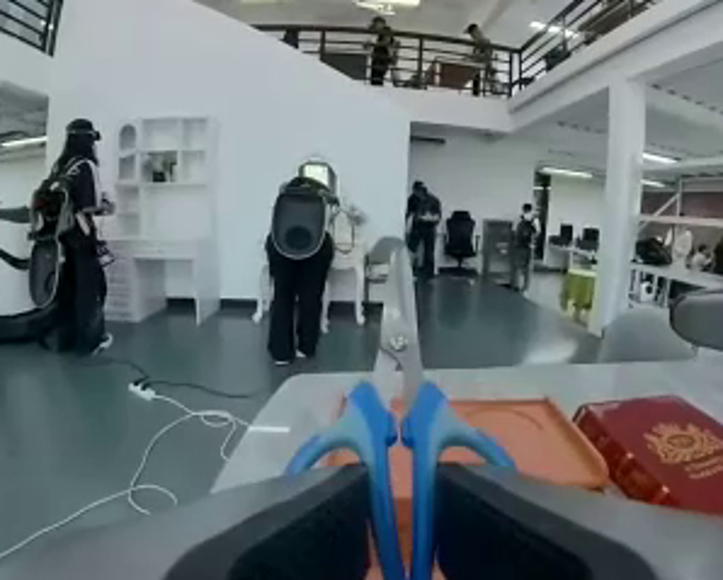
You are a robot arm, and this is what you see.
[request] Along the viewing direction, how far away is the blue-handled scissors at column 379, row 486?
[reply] That's 0.10 m.
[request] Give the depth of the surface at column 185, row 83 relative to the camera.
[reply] That's 3.10 m.
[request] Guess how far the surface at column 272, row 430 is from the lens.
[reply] 0.46 m or so.
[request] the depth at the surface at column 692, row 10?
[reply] It's 1.55 m away.
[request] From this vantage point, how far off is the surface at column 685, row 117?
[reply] Maybe 2.94 m.
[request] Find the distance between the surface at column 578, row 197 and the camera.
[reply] Approximately 5.09 m.
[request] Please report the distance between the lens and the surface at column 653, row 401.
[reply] Roughly 0.39 m.
